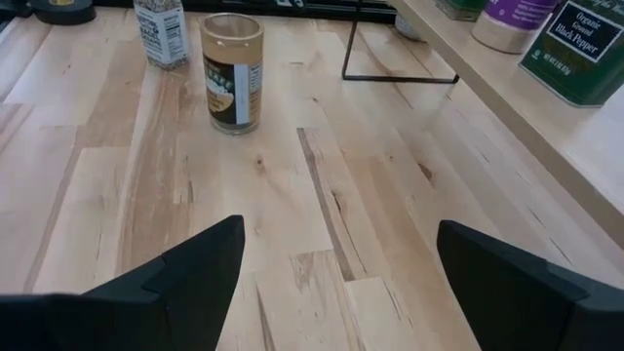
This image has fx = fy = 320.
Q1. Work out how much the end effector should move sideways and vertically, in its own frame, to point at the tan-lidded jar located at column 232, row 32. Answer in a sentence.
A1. Aligning the claw with the tan-lidded jar located at column 232, row 32 in the gripper's frame takes 0.090 meters left and 0.080 meters up.

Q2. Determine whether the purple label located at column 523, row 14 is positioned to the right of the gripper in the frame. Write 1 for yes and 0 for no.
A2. 1

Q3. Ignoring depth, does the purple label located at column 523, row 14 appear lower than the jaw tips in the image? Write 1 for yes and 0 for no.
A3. 0.

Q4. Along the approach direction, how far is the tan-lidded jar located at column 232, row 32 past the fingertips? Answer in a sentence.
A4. For the fingertips to be even with the tan-lidded jar located at column 232, row 32, the arm must advance 0.241 meters.

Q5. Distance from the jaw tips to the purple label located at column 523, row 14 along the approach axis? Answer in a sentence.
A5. Ignoring sideways offset, the purple label located at column 523, row 14 is ahead of the fingertips along the gripper's pointing direction by 0.165 meters.

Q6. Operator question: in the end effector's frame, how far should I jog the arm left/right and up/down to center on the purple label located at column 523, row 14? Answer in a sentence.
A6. The alignment correction needed for the purple label located at column 523, row 14 in the end effector's frame is 0.145 meters right and 0.087 meters up.

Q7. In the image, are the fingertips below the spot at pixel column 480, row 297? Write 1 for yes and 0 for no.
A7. 0.

